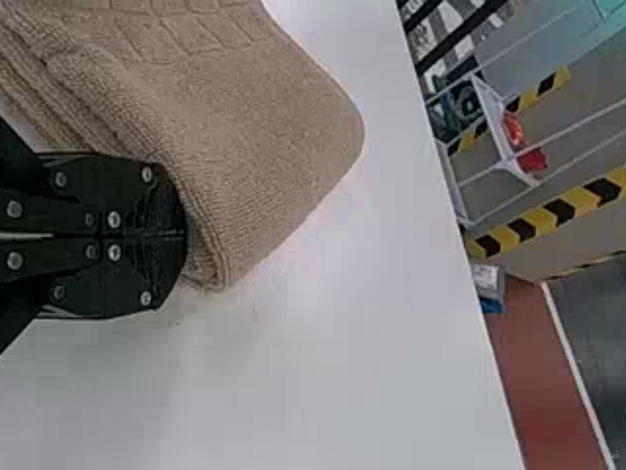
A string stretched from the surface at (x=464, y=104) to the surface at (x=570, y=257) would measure 3 ft.
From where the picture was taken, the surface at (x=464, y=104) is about 8 ft away.
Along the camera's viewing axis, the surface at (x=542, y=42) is 7 ft out.
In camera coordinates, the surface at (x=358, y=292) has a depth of 1 ft.
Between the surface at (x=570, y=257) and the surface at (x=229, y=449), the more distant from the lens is the surface at (x=570, y=257).
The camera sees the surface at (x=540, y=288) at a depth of 9 ft.
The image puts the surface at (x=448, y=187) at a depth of 7 ft.
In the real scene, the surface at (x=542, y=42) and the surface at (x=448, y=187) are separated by 3 ft, point to point.
